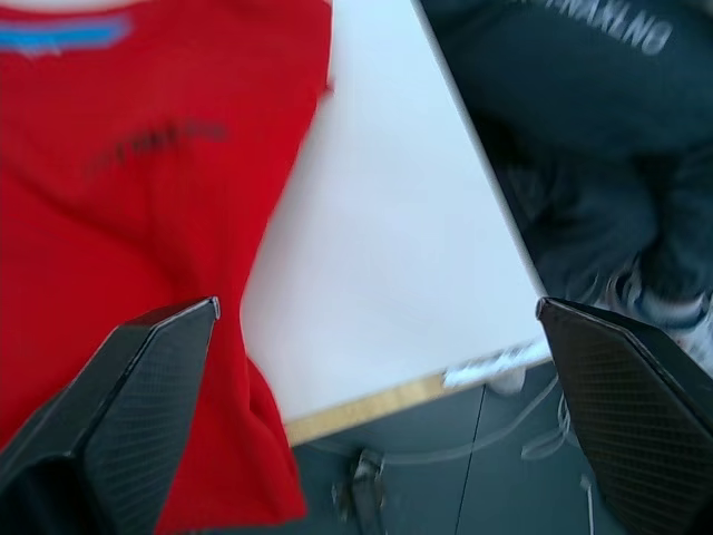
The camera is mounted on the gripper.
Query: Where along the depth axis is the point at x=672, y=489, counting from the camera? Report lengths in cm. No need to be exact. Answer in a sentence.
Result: Looking through the camera, the point at x=672, y=489 is about 6 centimeters away.
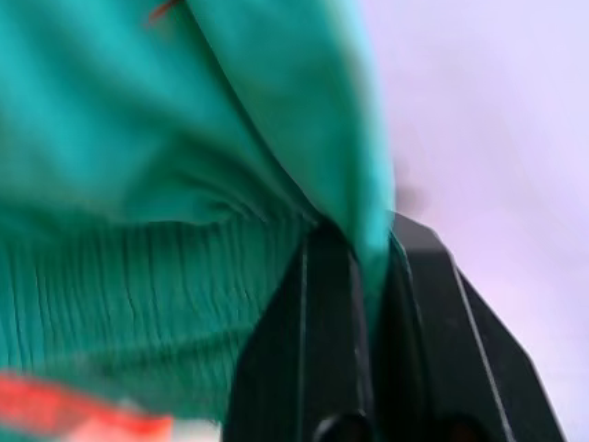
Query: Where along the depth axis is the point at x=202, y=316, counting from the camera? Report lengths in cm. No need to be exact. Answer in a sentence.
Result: Looking through the camera, the point at x=202, y=316 is about 11 centimeters away.
